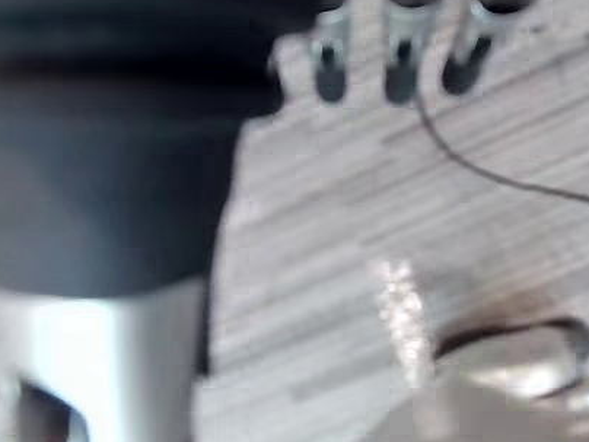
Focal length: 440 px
Figure out whether the spot at pixel (x=391, y=365) or the spot at pixel (x=223, y=244) is nearer the camera. The spot at pixel (x=391, y=365).
Given the spot at pixel (x=360, y=415) and the spot at pixel (x=217, y=350), return the one closer to the camera. The spot at pixel (x=360, y=415).
Give the depth of the spot at pixel (x=427, y=317) relative to the camera. 53.0 centimeters.
Please tell me the depth of the spot at pixel (x=385, y=146) as seen from the camera. 60.2 centimeters.
What is the true 3D distance from the spot at pixel (x=385, y=146) to the spot at pixel (x=427, y=317)? 23.5 centimeters.
Estimate the true distance between the spot at pixel (x=217, y=350) and the spot at pixel (x=223, y=244). 14.8 centimeters.
